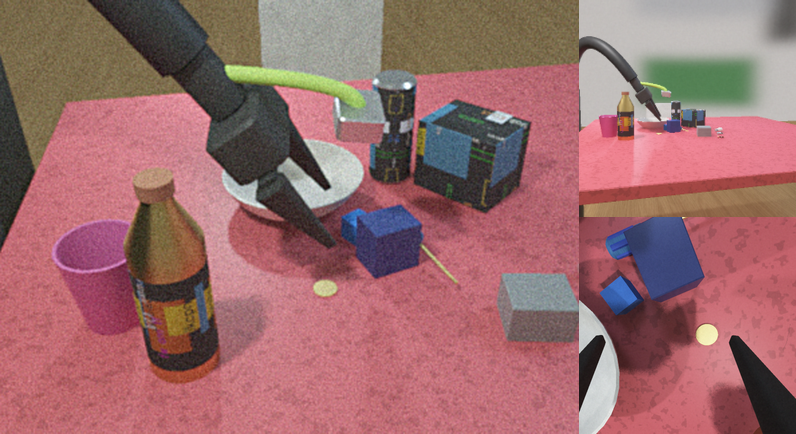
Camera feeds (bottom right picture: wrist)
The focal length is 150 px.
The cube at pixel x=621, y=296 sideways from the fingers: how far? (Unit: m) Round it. left 0.04 meters
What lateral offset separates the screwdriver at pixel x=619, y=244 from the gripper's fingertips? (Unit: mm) left 45 millimeters
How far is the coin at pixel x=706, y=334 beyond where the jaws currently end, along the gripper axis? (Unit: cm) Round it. about 4 centimeters
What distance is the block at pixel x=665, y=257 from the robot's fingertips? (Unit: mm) about 58 millimeters
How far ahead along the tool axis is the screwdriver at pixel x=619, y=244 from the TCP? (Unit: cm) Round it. about 8 centimeters
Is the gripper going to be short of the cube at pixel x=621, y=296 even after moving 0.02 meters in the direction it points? yep
